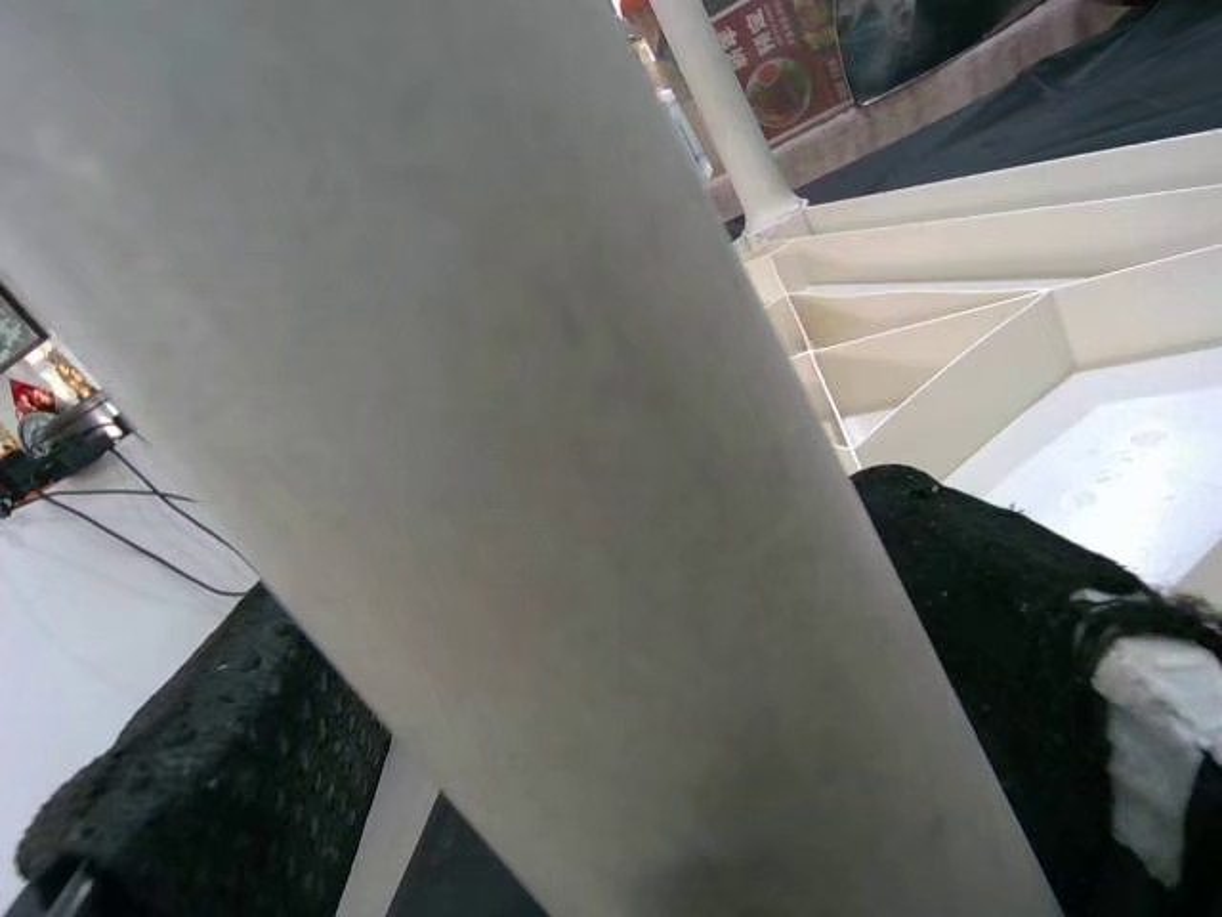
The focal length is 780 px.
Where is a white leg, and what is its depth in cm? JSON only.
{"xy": [575, 480], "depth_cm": 5.6}
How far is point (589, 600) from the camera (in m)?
0.057
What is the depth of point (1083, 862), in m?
0.060
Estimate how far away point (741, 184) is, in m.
0.597
